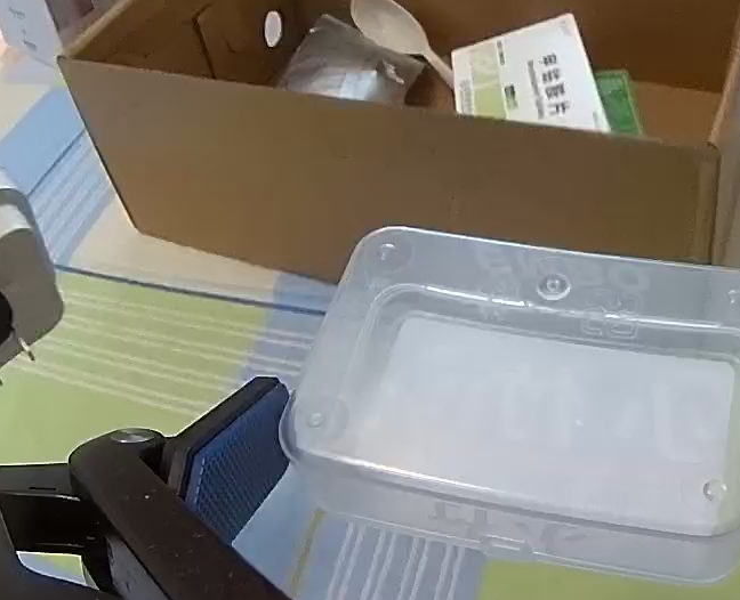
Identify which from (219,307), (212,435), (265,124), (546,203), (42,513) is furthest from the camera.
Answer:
(219,307)

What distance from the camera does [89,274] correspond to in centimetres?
49.4

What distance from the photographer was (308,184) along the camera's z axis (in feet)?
1.275

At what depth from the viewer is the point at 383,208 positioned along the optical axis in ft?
1.237

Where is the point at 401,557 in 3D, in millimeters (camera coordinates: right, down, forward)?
(10, 106, 341)

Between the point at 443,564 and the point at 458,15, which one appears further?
the point at 458,15

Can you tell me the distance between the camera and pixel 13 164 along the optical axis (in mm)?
582

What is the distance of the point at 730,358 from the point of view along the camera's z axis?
125 millimetres

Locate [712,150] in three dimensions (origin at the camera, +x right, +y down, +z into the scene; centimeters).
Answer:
(11.8, -5.1, 27.6)

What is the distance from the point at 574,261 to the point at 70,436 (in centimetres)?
34.0

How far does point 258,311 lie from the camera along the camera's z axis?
0.449m

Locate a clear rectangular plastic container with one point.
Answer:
(541, 380)

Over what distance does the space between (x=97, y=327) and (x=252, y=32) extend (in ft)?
0.738

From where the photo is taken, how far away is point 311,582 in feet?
1.119

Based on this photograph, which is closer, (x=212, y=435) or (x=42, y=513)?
(x=42, y=513)

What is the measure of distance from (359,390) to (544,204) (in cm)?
21.1

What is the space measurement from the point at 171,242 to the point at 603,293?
39.2cm

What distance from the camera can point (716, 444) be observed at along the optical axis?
0.117 m
